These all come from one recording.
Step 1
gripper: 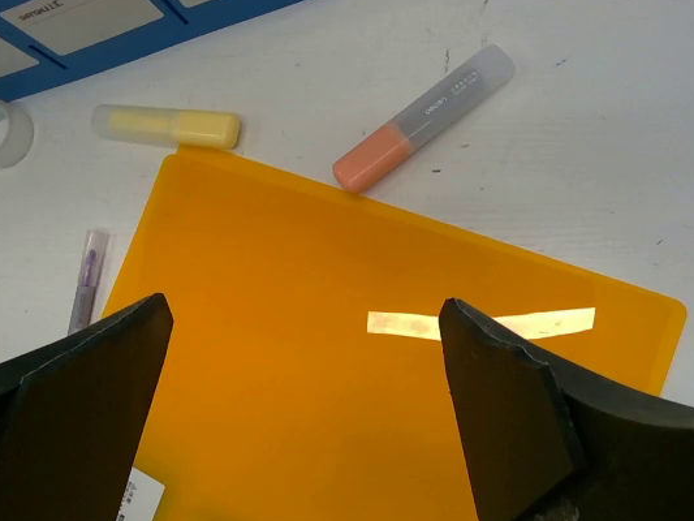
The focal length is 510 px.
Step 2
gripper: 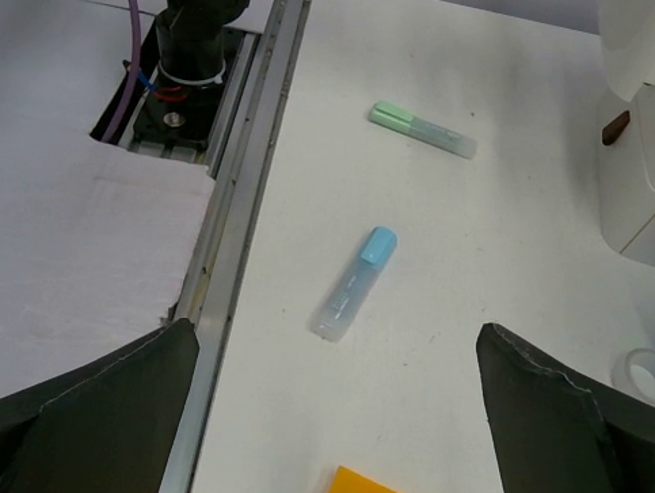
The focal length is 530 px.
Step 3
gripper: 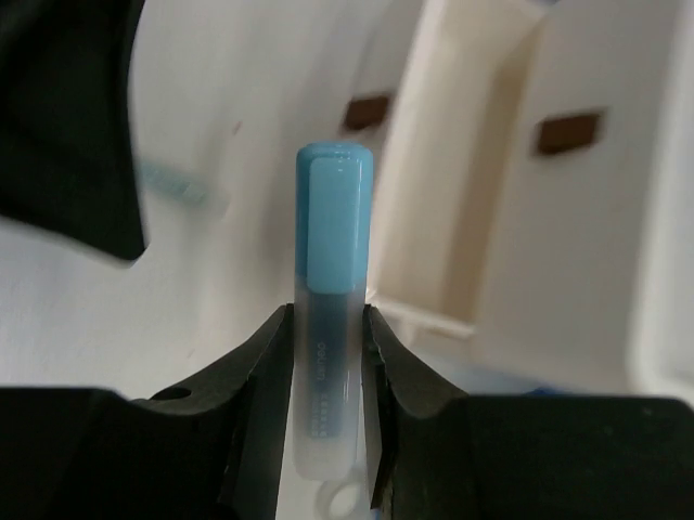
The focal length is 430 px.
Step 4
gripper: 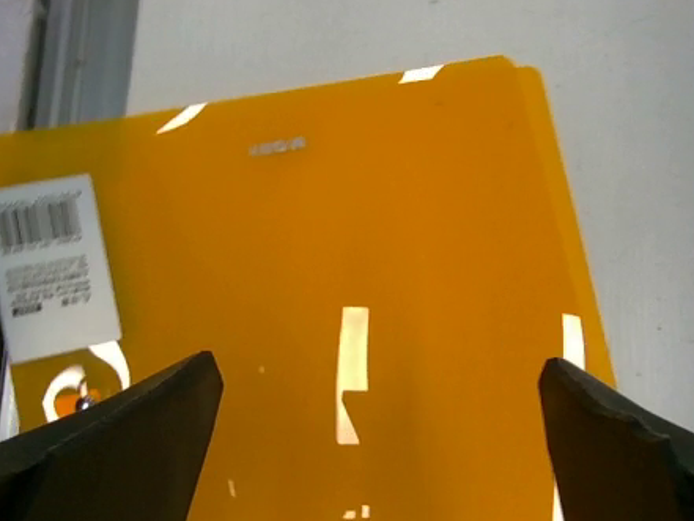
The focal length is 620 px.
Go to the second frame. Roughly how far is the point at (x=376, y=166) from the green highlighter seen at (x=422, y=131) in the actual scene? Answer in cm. 7.1 cm
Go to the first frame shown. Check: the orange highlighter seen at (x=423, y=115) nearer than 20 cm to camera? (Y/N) N
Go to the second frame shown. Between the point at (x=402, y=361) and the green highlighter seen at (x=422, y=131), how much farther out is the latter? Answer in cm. 16.1 cm
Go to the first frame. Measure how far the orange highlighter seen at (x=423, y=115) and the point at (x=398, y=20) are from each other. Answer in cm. 7.4 cm
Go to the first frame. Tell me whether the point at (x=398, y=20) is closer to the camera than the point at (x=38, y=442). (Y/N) N
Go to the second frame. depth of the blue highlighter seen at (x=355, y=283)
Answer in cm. 42.6 cm
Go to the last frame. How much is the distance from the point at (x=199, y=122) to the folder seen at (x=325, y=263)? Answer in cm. 8.1 cm
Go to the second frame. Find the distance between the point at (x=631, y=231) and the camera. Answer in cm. 48.3 cm
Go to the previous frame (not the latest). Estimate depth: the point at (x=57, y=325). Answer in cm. 29.4 cm
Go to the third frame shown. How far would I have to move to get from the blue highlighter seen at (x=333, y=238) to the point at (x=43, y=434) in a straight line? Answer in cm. 9.8 cm
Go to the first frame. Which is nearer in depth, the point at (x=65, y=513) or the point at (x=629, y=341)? the point at (x=65, y=513)
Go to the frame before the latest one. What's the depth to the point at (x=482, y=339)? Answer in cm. 25.3 cm
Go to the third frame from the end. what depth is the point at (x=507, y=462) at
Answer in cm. 11.9 cm
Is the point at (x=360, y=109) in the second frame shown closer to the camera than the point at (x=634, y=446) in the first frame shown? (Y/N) N
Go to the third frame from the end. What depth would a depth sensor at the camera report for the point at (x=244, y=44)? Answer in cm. 64.1 cm
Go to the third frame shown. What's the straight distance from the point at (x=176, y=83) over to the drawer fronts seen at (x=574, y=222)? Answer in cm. 30.4 cm
